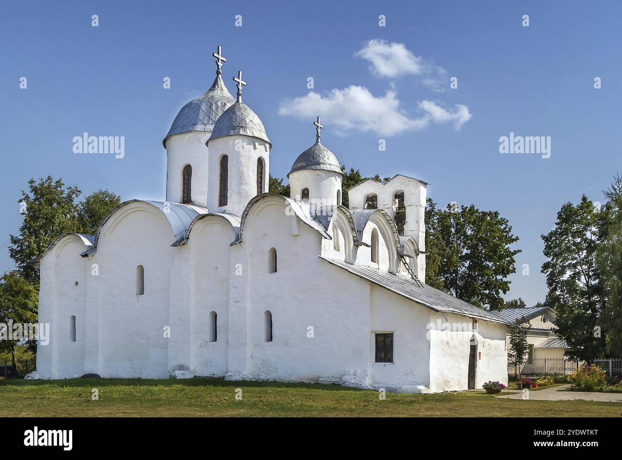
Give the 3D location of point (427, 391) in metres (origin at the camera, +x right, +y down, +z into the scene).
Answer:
(3.20, 4.44, 18.39)

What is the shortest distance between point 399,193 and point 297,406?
15.3 meters

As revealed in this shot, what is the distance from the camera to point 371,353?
19.5 metres

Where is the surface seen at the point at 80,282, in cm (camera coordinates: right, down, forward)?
(-891, 201, 2573)

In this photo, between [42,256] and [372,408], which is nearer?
[372,408]

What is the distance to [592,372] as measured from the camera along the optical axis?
22.4 m

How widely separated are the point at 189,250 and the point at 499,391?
36.5ft

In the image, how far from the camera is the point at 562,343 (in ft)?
137

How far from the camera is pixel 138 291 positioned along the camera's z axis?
24312 mm

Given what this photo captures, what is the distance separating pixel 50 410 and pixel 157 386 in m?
5.85

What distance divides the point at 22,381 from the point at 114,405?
11580 mm

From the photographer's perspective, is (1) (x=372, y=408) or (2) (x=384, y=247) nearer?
(1) (x=372, y=408)

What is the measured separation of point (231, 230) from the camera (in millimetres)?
22453

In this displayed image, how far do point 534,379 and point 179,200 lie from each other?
15.6 meters

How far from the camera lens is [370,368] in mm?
19391

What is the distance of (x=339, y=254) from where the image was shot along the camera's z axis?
22.2 m

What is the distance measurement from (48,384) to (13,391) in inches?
121

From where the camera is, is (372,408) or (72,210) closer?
(372,408)

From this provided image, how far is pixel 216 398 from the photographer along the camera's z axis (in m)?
15.8

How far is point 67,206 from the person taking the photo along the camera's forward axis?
120 feet

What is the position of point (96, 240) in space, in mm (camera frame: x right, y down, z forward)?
(-8069, 379, 25141)
